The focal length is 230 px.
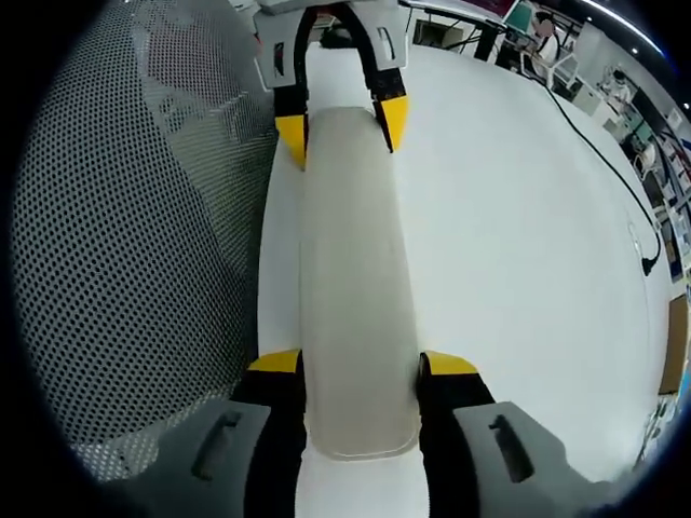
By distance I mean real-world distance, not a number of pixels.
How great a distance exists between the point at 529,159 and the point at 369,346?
271 mm

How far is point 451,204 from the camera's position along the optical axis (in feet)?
0.541

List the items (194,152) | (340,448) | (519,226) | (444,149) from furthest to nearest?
(444,149)
(519,226)
(194,152)
(340,448)

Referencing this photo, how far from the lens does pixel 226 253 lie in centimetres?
14.5

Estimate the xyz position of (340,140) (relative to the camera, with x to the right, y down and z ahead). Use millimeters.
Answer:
(-12, -78, 146)

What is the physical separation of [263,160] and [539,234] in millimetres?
267

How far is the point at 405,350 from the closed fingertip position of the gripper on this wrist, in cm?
2.9

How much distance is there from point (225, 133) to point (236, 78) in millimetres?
70

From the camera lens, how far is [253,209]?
0.581 ft

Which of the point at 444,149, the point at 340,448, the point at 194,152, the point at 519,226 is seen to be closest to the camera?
the point at 340,448

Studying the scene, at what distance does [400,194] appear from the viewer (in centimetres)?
16.6

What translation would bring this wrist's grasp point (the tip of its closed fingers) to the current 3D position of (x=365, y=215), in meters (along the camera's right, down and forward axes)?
(-0.007, -0.077, 0.002)

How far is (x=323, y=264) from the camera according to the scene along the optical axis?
11.8cm

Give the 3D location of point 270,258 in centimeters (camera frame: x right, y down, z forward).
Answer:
(-5.8, 0.4, 14.6)

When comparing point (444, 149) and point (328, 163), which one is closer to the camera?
point (328, 163)

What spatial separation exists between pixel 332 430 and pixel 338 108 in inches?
8.74

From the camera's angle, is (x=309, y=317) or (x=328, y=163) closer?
(x=309, y=317)

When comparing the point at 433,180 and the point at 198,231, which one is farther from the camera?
the point at 433,180

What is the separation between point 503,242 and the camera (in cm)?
15.4

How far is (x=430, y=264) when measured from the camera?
0.480 ft

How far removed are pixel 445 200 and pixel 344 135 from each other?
0.297ft

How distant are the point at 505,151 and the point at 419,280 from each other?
0.189 metres

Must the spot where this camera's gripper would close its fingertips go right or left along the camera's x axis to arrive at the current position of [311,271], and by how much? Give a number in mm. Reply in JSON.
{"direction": "left", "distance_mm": 36}

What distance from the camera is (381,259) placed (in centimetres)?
12.1

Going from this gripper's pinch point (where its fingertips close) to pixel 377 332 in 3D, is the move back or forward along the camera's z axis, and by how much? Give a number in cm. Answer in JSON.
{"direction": "back", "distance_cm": 2.3}

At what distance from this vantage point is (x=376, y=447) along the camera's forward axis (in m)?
0.080

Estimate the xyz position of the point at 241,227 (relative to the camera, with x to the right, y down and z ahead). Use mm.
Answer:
(-91, -20, 162)
